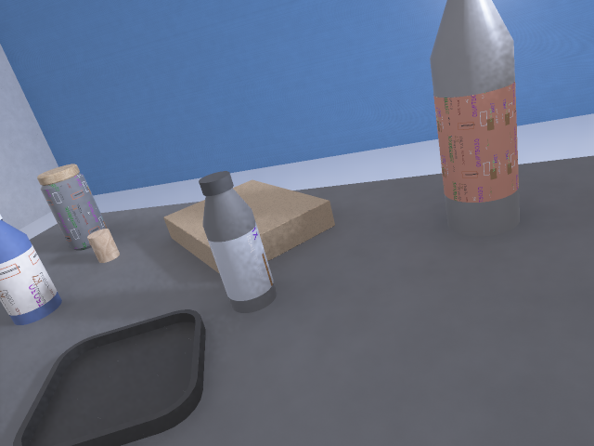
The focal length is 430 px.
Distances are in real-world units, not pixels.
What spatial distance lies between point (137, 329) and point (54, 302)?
17.9 cm

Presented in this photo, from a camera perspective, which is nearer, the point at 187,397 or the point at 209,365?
the point at 187,397

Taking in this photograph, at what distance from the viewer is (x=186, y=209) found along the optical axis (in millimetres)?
666

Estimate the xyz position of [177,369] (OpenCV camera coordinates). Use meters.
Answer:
(-0.104, 0.127, 0.374)

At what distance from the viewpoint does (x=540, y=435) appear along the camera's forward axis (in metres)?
0.247

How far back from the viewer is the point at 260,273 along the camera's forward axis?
424mm

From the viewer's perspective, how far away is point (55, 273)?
65.5 cm

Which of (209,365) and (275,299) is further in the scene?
(275,299)

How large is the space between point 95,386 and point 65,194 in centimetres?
40.2

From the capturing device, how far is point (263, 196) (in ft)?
2.084

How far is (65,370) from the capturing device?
1.353 feet

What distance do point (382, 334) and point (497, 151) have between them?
0.704 feet

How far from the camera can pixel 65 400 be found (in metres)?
0.372

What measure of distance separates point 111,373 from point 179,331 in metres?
0.070

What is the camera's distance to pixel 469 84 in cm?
39.8

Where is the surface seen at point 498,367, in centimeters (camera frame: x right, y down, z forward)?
(14.0, 10.0, 29.8)

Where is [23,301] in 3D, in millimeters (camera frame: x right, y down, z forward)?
(-328, 94, 515)

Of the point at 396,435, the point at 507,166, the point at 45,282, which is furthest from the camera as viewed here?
the point at 45,282

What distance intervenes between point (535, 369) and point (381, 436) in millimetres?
114

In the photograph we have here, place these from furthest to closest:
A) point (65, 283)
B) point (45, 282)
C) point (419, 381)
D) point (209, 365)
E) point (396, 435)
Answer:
point (65, 283), point (45, 282), point (209, 365), point (419, 381), point (396, 435)

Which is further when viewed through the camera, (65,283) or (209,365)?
(65,283)

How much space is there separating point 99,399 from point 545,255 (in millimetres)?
418

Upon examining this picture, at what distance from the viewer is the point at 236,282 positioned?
0.419m
